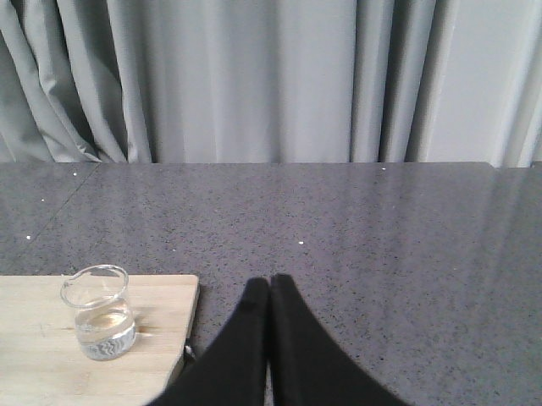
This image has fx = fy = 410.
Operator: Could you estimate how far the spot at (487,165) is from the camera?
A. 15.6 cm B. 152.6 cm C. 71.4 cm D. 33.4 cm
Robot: C. 71.4 cm
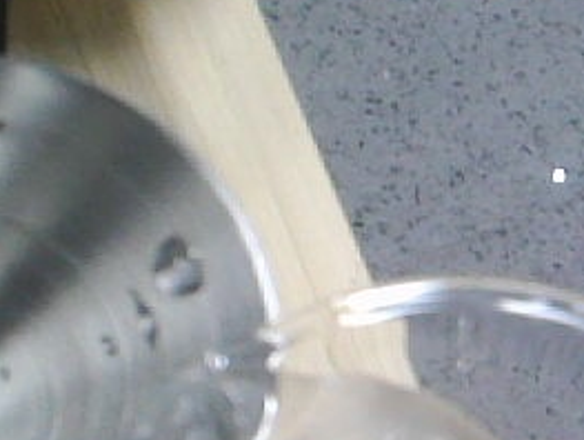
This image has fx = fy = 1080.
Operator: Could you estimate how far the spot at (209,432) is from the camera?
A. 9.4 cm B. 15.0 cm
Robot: A. 9.4 cm
